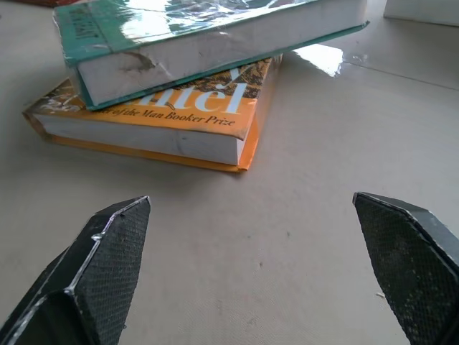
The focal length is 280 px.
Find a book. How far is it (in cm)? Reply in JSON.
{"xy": [204, 122], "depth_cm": 16.8}
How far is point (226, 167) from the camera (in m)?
0.18
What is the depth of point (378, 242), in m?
0.09
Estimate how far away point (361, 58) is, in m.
0.29
